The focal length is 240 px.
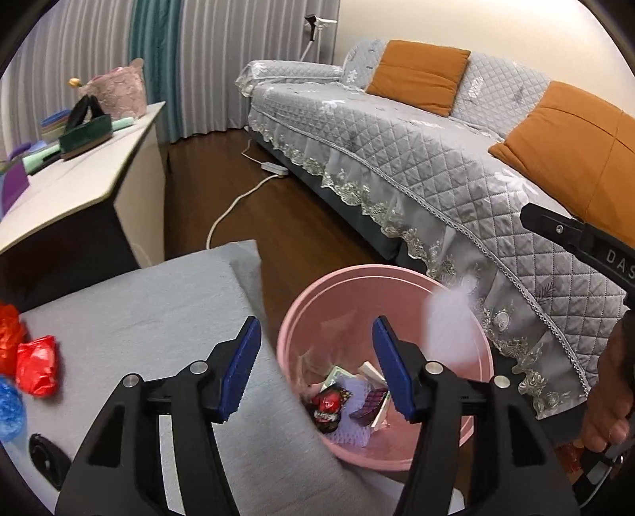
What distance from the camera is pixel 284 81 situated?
1.251 meters

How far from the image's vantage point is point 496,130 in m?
0.707

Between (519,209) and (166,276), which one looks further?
(519,209)

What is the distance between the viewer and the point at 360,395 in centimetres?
40.3

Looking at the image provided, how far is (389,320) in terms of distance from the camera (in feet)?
1.194

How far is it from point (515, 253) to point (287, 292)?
525 mm

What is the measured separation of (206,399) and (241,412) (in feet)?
0.352

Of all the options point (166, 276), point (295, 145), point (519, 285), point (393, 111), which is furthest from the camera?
point (295, 145)

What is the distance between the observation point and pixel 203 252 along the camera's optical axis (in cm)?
26.2

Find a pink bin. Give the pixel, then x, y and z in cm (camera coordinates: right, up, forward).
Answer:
[390, 304], at (10.7, -6.7, 34.6)

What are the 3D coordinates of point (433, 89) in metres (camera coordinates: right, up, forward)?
(0.524, 0.768, 0.818)

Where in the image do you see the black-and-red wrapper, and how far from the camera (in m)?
(328,405), 0.369 m

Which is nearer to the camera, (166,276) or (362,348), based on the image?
(166,276)

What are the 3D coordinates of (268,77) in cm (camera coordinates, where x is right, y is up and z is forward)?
(-30.1, 111.1, 117.9)

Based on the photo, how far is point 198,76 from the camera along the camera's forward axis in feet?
4.331

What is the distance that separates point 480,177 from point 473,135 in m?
0.386

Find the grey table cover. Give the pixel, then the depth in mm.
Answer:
[139,318], 183 mm

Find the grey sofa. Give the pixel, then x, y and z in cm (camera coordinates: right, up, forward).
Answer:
(417,159), at (21.0, 21.0, 45.6)

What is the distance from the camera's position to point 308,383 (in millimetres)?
432

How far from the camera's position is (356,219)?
2.351 ft

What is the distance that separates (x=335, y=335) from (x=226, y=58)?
80.84 inches
